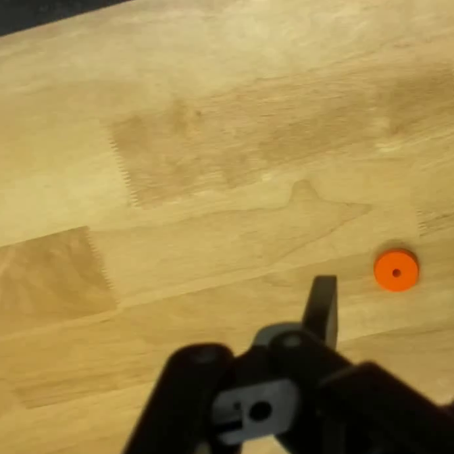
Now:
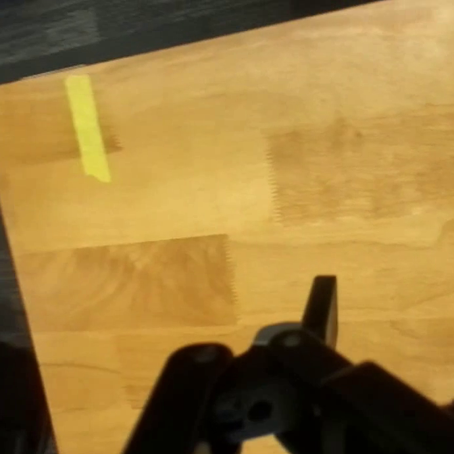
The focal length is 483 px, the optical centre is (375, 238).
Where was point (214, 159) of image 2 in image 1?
[56, 154]
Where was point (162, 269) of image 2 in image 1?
[25, 270]
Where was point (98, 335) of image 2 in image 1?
out of view
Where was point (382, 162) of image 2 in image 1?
[227, 136]
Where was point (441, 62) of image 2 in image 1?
[263, 38]
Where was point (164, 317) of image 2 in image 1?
[40, 316]
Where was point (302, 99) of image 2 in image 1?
[136, 84]
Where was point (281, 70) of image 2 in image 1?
[106, 57]
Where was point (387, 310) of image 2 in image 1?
[258, 268]
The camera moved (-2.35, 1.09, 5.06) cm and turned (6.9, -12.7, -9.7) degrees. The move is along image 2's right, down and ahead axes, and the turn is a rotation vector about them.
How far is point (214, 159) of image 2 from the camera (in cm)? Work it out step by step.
Match in image 1: (56, 154)
Lens distortion: small
Without the rotation = (56, 154) rotated by (-6.9, 12.7, 9.7) degrees = (207, 181)
Disparity in y = 181 − 159 = 22 px
Pixels from centre = 181 − 238 = -57 px
Depth = (focal length × move down − pixels from centre × move ahead) / disparity = (483 × 1.09 − (-57) × 5.06) / 22 = (526.47 − (-288.42)) / 22 = 814.89 / 22 = 37.0 cm
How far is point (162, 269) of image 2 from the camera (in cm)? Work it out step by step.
Match in image 1: (25, 270)
Lens distortion: small
Without the rotation = (25, 270) rotated by (-6.9, 12.7, 9.7) degrees = (161, 277)
Disparity in y = 277 − 269 = 8 px, too small to triangulate
Depth by eye ≈ 40.6 cm
